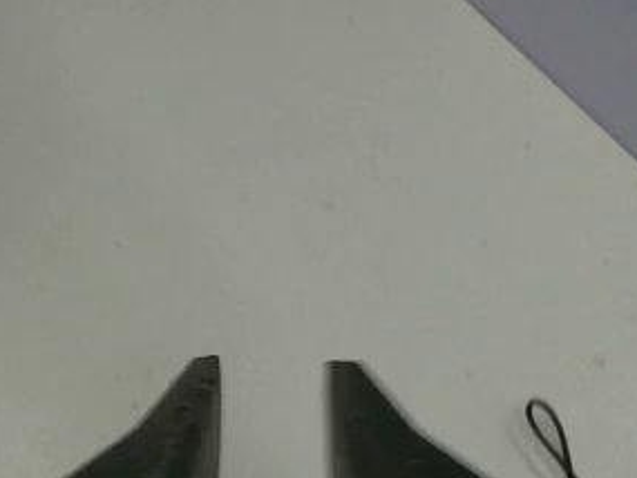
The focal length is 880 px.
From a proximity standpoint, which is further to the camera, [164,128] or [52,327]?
[164,128]

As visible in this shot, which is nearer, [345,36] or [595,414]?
[595,414]

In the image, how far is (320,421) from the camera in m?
0.438

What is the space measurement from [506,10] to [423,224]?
0.800 ft

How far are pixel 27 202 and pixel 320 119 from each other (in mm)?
202

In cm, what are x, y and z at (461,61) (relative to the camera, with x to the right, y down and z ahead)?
(10.7, -13.4, 66.8)

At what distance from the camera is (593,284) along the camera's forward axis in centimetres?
54.4

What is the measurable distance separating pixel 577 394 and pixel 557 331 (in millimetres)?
41

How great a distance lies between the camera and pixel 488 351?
19.32 inches

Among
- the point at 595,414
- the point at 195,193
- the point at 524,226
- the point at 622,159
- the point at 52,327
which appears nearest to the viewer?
the point at 52,327

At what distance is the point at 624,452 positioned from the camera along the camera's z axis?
468 mm

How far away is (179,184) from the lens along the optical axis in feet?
1.707

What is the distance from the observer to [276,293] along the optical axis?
48.4 cm

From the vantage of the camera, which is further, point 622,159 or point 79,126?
point 622,159

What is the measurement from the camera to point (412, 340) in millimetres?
484

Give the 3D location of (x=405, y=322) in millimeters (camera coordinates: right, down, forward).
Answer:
(48, 47, 492)

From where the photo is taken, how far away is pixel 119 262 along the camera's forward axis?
474 millimetres

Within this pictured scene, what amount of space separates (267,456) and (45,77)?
0.952ft

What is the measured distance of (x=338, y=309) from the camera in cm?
48.7

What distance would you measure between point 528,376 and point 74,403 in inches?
9.52

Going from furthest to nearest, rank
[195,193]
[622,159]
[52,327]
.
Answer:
1. [622,159]
2. [195,193]
3. [52,327]

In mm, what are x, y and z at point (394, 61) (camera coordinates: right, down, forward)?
(55, -131, 650)

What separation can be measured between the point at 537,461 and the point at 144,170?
0.897 ft
